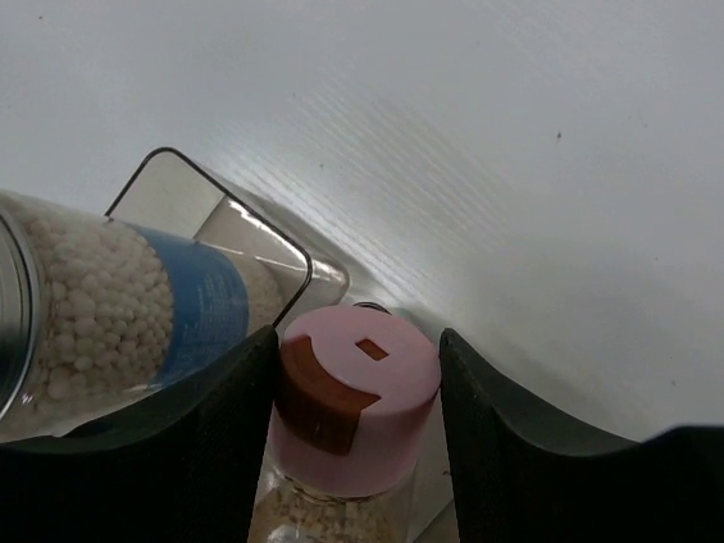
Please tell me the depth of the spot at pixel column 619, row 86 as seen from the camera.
20.8 cm
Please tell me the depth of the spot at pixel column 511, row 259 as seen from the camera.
21.3 cm
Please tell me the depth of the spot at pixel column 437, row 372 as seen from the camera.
13.2 cm
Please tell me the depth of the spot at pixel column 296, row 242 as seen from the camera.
23.2 cm
